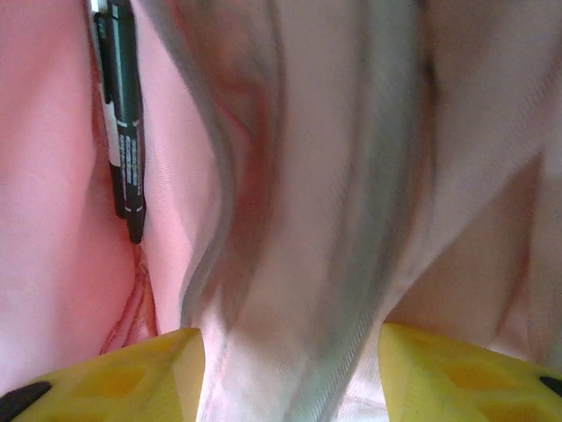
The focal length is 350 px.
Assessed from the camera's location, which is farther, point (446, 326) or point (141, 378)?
point (446, 326)

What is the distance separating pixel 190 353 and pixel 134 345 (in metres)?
0.013

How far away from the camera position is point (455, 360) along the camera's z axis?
0.069m

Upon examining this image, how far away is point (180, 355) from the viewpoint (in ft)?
0.248

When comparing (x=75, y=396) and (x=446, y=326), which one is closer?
(x=75, y=396)

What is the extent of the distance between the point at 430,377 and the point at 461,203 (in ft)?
0.125

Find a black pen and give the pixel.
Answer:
(124,115)

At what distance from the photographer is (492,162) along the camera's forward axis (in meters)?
0.074

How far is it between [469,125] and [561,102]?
0.016 m

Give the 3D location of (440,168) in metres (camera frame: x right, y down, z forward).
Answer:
(0.036, -0.011, 0.079)

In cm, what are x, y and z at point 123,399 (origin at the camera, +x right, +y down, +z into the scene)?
(-2.7, 3.2, 5.9)

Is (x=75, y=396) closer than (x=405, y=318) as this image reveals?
Yes

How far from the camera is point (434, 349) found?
2.87 inches

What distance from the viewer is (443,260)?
0.272 feet

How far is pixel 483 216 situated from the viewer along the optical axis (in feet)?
0.254

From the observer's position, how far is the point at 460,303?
0.278 ft

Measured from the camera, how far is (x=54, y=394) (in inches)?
2.40
